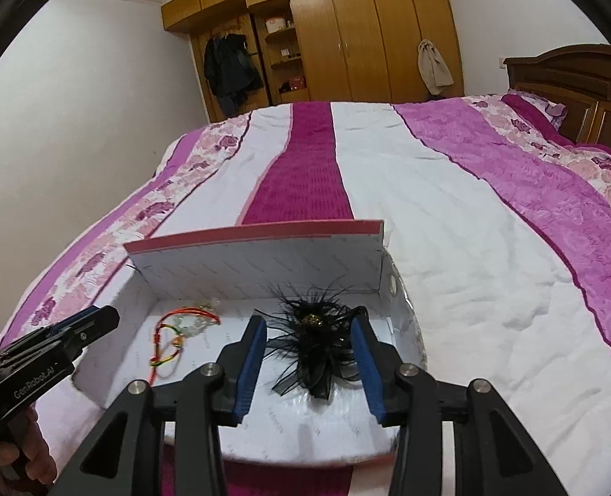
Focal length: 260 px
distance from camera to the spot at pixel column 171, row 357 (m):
0.20
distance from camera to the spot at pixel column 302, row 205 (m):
0.42
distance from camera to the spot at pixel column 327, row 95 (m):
2.14
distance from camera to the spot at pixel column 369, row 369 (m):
0.08
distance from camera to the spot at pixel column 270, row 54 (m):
2.30
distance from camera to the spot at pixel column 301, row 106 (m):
1.06
